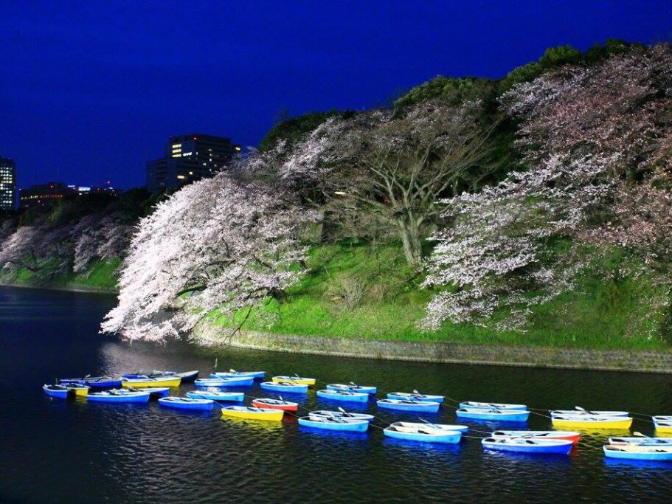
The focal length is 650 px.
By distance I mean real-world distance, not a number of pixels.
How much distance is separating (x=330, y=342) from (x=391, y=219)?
33.1 ft

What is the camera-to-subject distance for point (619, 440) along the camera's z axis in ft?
60.3

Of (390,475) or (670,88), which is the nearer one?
(390,475)

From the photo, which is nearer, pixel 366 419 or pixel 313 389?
pixel 366 419

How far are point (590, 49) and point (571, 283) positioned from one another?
21.6 meters

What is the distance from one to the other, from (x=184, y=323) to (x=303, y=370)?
53.0 feet

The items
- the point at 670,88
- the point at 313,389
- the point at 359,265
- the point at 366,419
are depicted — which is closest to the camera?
the point at 366,419

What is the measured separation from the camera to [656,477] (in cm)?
1653

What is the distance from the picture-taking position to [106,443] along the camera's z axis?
19591 millimetres

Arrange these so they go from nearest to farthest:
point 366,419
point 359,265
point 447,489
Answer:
point 447,489, point 366,419, point 359,265

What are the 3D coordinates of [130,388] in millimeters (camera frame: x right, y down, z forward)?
(-8378, 5575, 26603)

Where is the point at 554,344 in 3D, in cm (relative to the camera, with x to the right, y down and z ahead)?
(989, 421, 2932)

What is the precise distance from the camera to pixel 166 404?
2418 cm

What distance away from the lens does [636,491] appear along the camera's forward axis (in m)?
15.6

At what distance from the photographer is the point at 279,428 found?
21392 millimetres

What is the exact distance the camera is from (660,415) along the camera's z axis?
2167cm

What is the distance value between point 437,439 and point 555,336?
1284 centimetres

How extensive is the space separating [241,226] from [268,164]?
711cm

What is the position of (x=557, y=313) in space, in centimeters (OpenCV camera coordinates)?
(1059, 293, 3101)

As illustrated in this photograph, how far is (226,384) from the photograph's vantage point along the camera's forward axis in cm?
2754

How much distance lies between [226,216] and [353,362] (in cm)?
1216

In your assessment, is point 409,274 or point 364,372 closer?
point 364,372

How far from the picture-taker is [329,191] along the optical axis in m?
43.1
